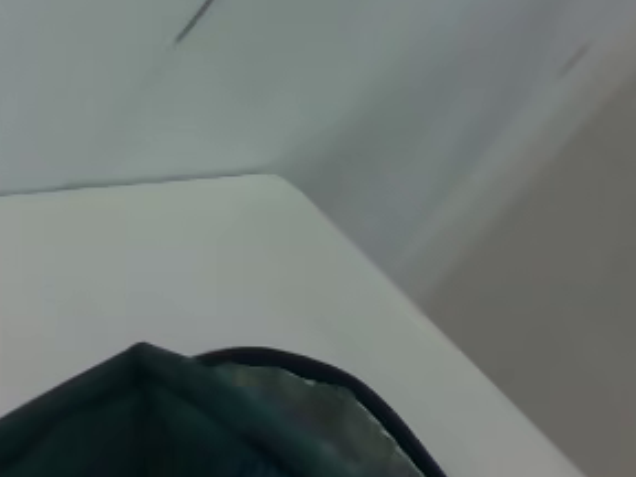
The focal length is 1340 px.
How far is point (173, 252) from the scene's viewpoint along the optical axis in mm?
726

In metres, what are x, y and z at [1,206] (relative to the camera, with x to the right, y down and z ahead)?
(-0.151, -0.015, 0.634)

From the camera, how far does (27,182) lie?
64.9 centimetres

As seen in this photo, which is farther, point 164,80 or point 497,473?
point 497,473

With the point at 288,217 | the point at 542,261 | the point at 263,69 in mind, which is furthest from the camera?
the point at 542,261

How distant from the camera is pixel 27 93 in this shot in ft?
1.903

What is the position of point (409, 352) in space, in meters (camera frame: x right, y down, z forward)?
(0.056, 0.070, 0.847)

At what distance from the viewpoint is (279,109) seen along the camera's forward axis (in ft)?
2.711

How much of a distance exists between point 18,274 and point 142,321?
0.073m

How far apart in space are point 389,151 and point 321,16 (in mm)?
332

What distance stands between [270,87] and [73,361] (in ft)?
0.871

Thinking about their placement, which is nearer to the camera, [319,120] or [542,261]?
[319,120]

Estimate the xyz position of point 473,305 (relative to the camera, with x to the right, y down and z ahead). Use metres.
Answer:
(0.195, 0.084, 1.739)

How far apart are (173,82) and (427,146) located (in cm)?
50.8

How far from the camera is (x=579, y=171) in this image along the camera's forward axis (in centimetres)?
167.7

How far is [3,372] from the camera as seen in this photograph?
1.762ft

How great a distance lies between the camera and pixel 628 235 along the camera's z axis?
65.52 inches

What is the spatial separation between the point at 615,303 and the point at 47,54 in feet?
3.989

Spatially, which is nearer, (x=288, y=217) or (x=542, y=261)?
(x=288, y=217)

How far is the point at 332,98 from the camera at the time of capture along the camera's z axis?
885 millimetres

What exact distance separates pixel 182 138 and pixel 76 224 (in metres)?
0.102

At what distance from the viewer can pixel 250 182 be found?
0.879m

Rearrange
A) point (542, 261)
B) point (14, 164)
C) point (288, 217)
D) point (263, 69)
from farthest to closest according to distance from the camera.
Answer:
point (542, 261)
point (288, 217)
point (263, 69)
point (14, 164)
